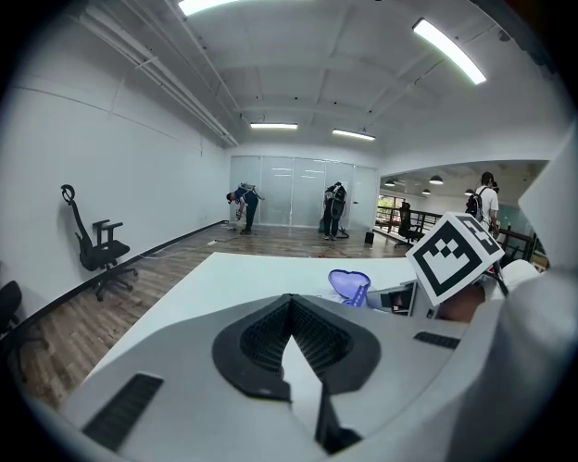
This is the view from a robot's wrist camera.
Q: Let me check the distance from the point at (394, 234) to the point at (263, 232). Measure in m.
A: 4.22
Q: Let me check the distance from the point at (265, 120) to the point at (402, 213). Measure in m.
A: 4.84
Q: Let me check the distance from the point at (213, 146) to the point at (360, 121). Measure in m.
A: 4.54
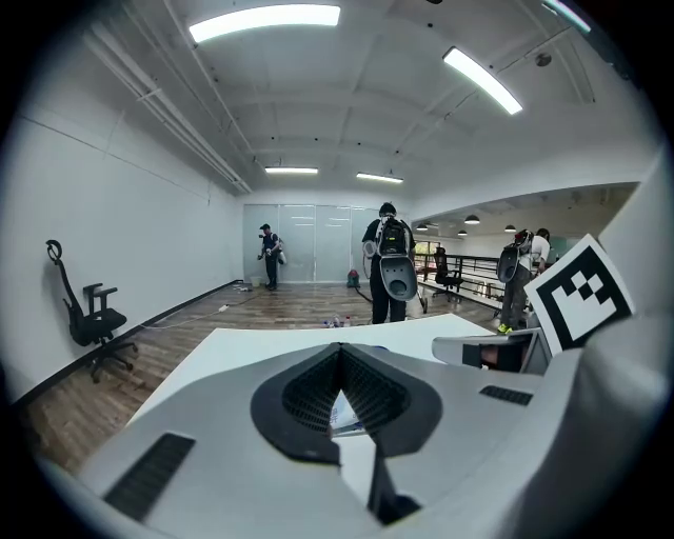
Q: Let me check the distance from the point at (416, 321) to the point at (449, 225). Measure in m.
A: 6.08
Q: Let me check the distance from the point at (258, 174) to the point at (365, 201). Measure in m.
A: 3.44
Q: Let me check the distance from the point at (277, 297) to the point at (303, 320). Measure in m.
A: 1.26
